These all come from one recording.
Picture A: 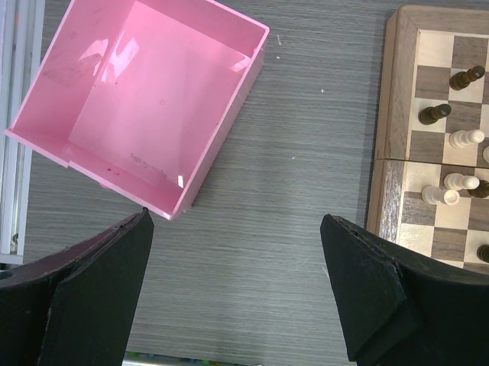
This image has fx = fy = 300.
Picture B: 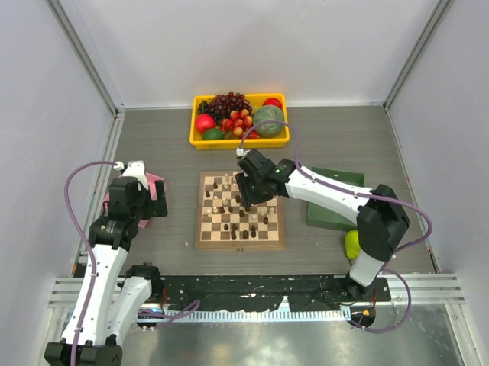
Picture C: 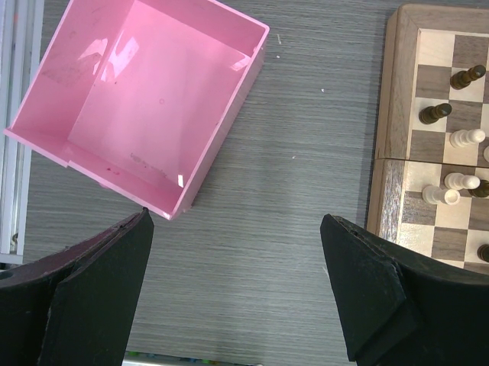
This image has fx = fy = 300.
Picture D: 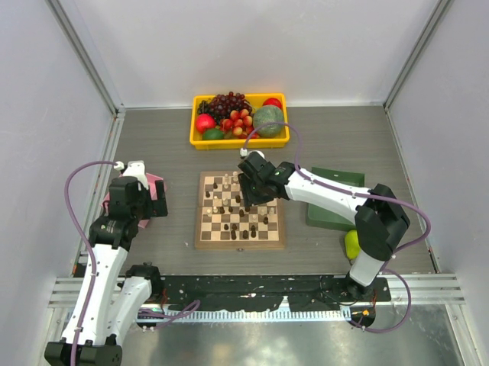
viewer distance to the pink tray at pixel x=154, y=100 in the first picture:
29.9cm
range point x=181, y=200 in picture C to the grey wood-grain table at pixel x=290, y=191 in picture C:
11.6cm
